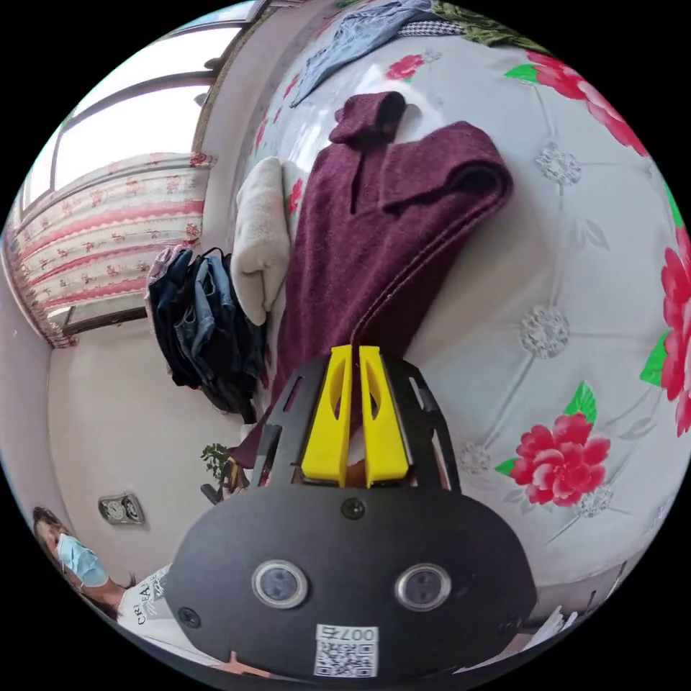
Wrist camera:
Verify: the spot at (521, 306) has smaller depth from the camera than the cream folded garment at (260, 241). Return a boolean.
Answer: true
Depth estimate for the spot at (515, 384), please. I need it in mm. Digits only.
Answer: 121
Tell me the distance between the camera and the spot at (503, 440). I need it in mm. Digits only.
Answer: 129
